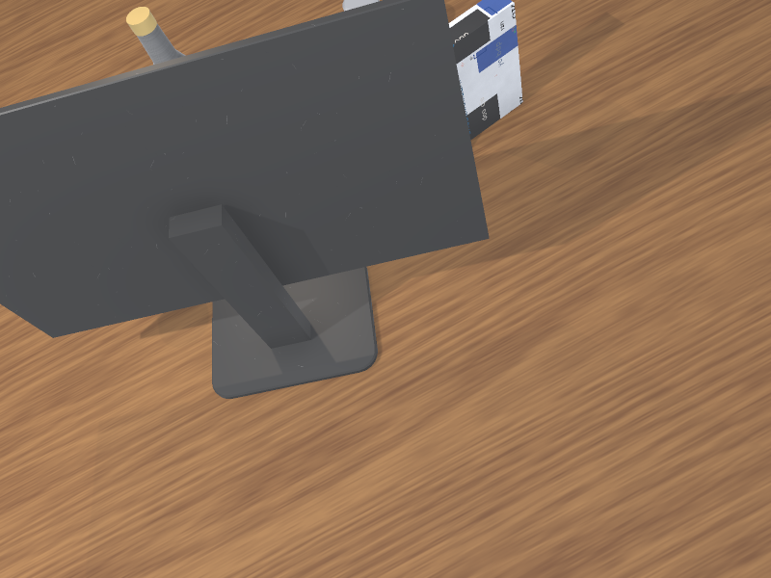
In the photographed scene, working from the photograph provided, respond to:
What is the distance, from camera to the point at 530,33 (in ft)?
3.538

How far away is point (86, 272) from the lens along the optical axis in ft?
2.481

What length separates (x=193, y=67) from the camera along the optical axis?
53.8 centimetres

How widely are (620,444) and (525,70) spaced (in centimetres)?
57.0

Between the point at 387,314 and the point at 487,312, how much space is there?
12.7 cm

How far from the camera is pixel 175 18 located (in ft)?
4.258

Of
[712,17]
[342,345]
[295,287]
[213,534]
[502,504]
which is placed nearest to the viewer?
[502,504]

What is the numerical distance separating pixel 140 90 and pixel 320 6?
2.472ft

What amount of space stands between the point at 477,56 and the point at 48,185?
534 mm

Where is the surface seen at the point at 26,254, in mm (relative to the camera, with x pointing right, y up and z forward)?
(-366, 35, 717)

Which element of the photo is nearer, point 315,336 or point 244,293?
point 244,293

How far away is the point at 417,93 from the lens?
1.935ft

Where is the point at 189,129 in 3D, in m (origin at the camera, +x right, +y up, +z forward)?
(-0.166, 0.135, 0.594)

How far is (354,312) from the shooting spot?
0.905 m

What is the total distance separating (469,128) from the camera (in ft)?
3.234

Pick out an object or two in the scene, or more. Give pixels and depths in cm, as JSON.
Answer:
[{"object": "box", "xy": [488, 62], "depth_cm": 91.2}]

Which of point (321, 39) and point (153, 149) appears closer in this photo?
point (321, 39)

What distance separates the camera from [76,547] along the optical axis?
0.851m
